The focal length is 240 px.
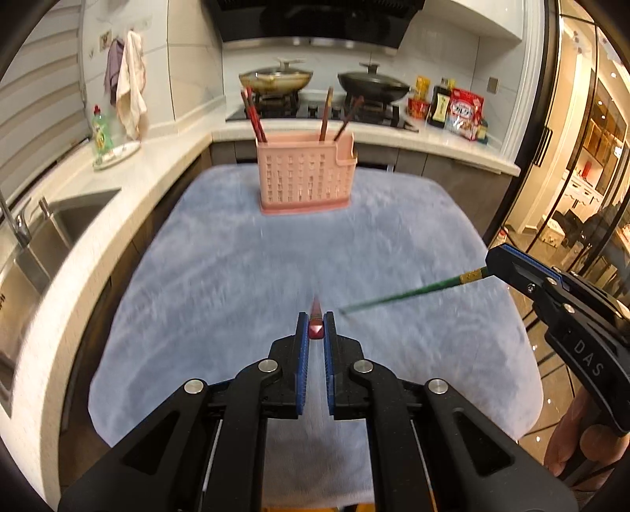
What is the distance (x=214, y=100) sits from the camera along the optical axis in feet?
3.133

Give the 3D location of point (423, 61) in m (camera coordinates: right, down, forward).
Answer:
(0.606, -1.090, 0.931)

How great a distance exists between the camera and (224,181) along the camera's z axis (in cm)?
55.6

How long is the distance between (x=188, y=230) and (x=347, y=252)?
306mm

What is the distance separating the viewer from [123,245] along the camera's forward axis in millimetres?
350

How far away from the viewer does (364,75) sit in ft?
2.546

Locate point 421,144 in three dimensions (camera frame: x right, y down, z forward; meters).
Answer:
(0.390, -0.409, 0.763)

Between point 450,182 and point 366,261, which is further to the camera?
point 450,182

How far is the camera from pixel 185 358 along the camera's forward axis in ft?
0.847

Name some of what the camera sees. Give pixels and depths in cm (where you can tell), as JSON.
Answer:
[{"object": "pink perforated plastic utensil basket", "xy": [305, 179], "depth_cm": 43.1}, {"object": "gold band", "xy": [471, 276]}, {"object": "long red lacquered chopstick", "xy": [316, 315]}, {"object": "tabletop", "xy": [221, 276], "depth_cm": 35.5}]

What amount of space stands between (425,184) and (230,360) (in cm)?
65.4

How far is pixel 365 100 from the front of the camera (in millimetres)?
867

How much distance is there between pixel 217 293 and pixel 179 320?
71mm

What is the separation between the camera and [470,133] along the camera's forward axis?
0.906 meters

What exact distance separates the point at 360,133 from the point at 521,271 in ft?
2.532

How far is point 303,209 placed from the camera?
48.0 centimetres

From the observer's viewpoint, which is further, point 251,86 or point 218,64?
point 218,64

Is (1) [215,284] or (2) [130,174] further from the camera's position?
(2) [130,174]
